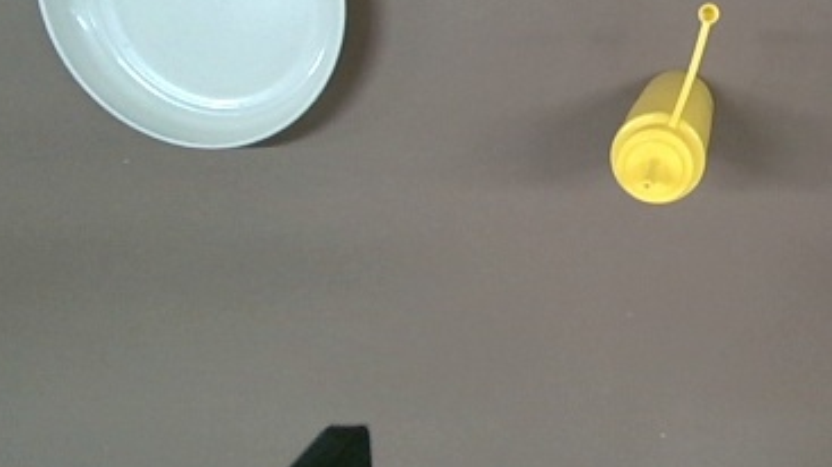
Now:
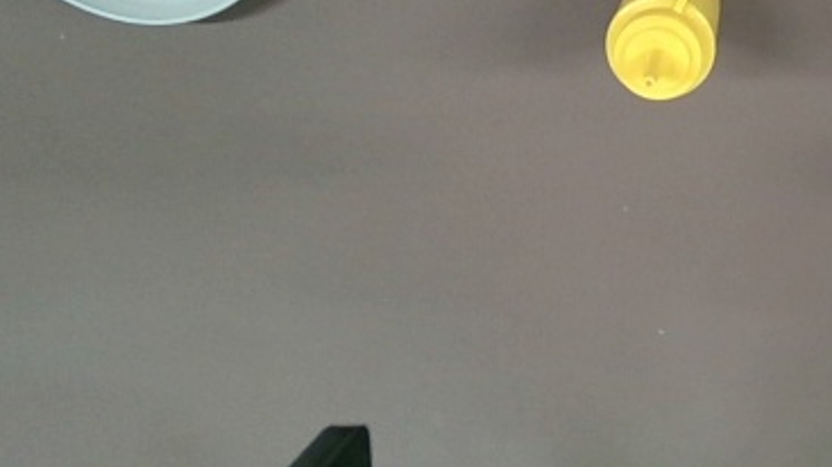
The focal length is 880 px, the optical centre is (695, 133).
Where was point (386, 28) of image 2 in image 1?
[415, 150]
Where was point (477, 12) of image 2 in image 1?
[496, 135]
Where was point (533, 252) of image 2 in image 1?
[544, 358]
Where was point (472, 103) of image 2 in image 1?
[490, 217]
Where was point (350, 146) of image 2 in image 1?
[378, 258]
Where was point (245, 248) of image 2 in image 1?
[275, 357]
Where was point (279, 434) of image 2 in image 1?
out of view
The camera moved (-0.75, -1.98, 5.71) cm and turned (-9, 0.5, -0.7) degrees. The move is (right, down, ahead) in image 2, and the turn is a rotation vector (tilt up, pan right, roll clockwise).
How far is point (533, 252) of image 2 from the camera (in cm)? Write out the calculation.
Same point in image 1: (544, 358)
Lens distortion: small
Corrected for the turn = (544, 358) rotated by (9, -0.5, 0.7) degrees = (538, 214)
Parallax in y = 214 - 252 = -38 px
Pixels from centre = 214 - 133 = 81 px
Depth = (focal length × move down - pixels from centre × move ahead) / parallax = (880 × (-1.98) - 81 × 5.71) / (-38) = (-1742.4 - 462.51) / (-38) = -2204.91 / (-38) = 58.0 cm
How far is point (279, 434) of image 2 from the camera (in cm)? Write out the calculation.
Same point in image 1: out of view, so can't triangulate
Estimated depth ≈ 64.9 cm
